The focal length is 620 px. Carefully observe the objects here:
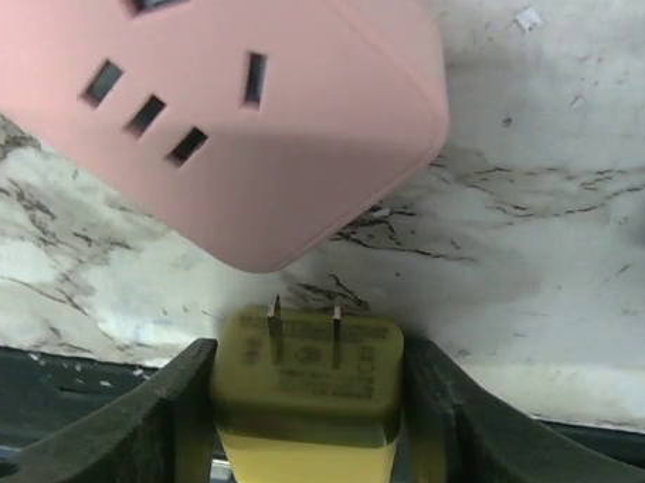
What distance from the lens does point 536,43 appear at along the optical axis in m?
0.094

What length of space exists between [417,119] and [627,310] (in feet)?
0.268

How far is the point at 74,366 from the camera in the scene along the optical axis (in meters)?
0.174

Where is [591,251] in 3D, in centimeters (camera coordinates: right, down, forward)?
(5.3, 0.2, 11.9)

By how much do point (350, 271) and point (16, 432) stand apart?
0.145 meters

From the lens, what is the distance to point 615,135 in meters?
0.102

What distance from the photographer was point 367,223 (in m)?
0.123

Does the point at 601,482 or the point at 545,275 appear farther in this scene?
the point at 545,275

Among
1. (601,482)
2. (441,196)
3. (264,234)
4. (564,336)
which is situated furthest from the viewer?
(564,336)

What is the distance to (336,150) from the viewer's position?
0.260 feet

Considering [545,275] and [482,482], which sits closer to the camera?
[482,482]

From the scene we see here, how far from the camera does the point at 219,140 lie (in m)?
0.081

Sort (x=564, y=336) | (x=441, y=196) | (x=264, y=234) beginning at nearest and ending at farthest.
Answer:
(x=264, y=234) < (x=441, y=196) < (x=564, y=336)

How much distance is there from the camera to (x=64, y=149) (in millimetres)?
85

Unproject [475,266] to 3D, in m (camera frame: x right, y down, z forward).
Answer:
(0.032, 0.005, 0.127)

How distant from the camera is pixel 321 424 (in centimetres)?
12.5

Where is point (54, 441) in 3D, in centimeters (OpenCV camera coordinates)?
(-3.8, 2.8, 8.7)

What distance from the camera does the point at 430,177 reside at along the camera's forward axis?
0.113m

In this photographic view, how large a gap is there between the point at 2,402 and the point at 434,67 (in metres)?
0.181

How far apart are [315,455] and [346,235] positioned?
0.162 feet

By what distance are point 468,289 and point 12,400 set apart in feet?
0.486
